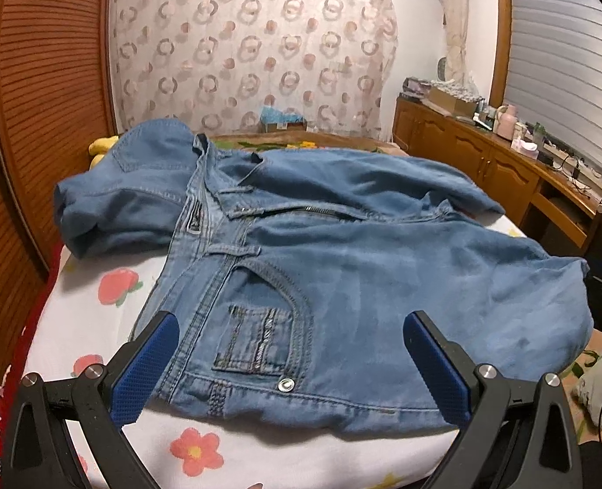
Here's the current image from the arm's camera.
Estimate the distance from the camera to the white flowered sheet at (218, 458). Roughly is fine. I'd say 12cm.
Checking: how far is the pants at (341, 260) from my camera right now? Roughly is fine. Close to 25cm.
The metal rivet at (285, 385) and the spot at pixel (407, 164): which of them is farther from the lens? Looks like the spot at pixel (407, 164).
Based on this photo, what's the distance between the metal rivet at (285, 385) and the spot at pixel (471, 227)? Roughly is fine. Roughly 28cm in a straight line.
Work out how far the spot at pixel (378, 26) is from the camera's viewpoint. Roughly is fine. 160cm from the camera.
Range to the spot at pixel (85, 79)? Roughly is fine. It's about 65cm away.
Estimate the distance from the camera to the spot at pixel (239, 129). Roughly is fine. I'd estimate 198cm.
